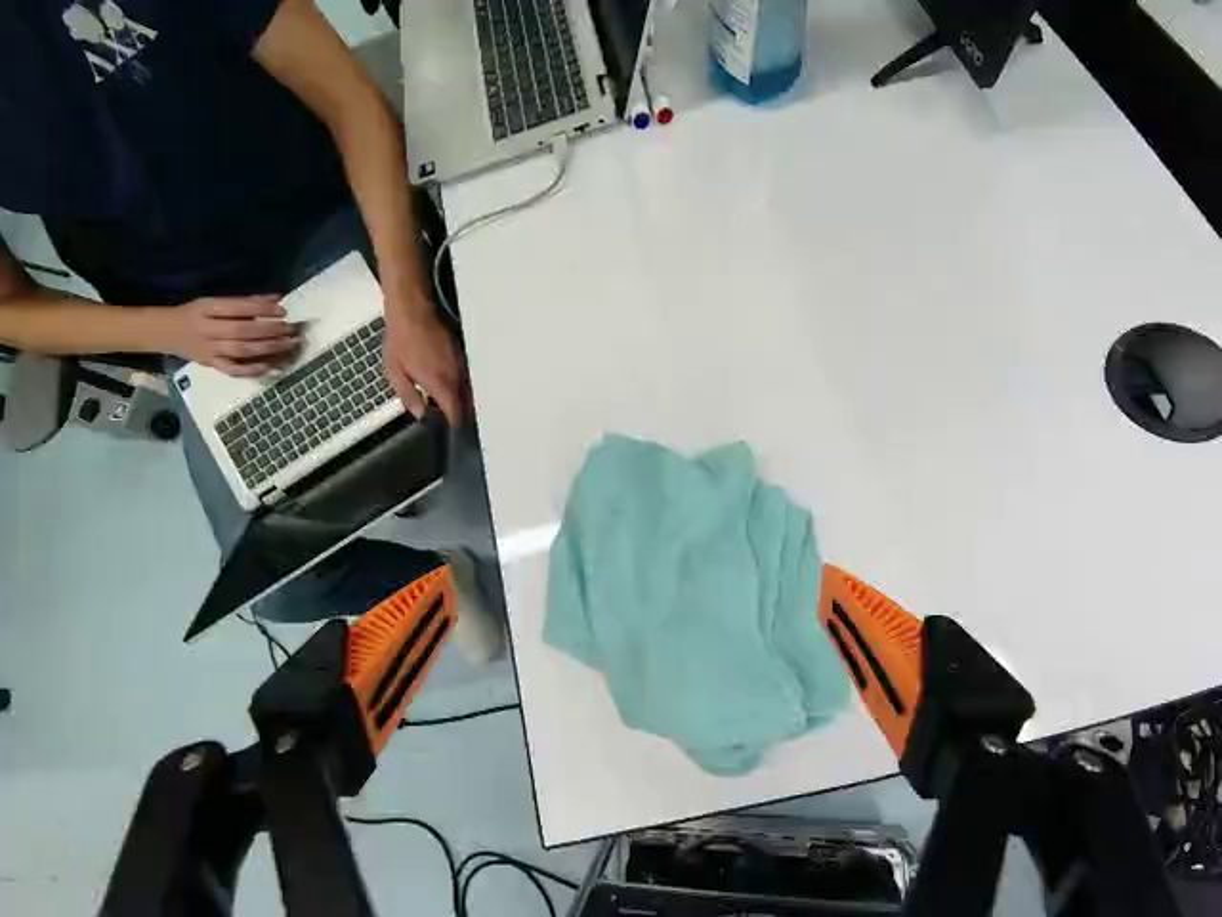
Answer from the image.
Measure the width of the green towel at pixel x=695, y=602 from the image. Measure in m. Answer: 0.222m.
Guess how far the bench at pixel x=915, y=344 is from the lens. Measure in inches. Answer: 13.3in.
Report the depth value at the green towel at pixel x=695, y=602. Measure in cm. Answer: 27.2cm.
